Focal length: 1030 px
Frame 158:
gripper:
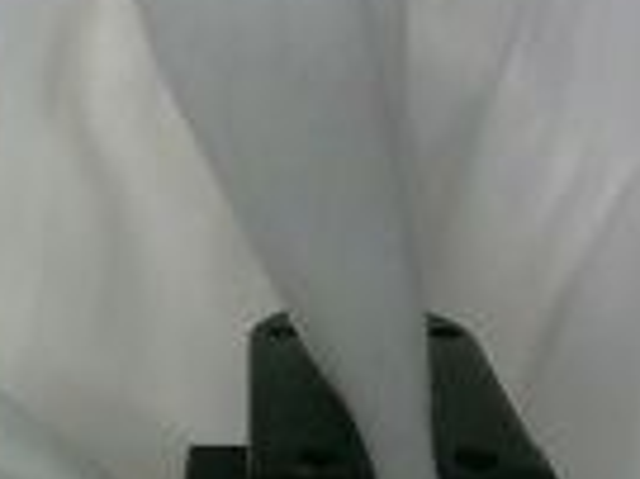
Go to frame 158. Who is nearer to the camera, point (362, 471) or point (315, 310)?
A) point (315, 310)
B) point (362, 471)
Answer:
B
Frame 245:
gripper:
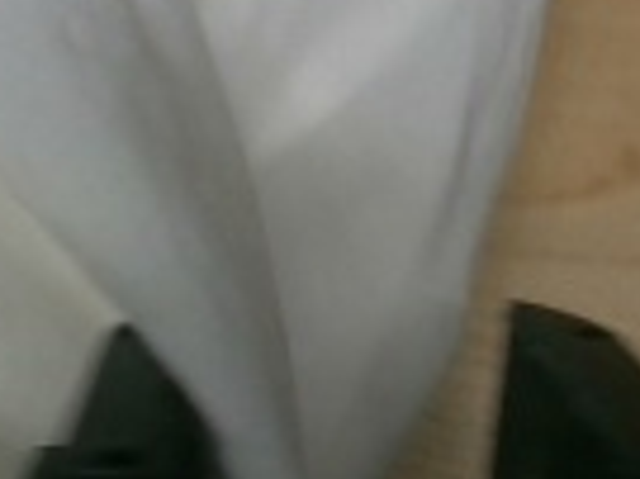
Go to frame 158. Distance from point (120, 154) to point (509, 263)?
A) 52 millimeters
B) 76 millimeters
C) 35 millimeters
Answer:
B
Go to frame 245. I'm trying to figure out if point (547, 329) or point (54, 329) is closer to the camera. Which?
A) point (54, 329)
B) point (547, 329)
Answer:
B
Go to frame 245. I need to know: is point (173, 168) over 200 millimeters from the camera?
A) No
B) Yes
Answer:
A
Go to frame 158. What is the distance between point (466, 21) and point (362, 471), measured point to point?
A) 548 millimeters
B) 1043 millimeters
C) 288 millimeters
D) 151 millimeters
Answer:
D
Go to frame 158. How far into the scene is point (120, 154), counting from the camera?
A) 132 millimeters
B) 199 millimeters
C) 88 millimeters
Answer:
B
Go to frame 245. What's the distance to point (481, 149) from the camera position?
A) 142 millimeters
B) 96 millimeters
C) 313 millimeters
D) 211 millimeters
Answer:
A
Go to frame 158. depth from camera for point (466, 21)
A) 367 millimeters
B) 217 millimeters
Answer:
B
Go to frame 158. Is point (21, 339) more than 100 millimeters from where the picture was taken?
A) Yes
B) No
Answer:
A
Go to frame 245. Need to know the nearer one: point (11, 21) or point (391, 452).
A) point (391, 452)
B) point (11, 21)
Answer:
A
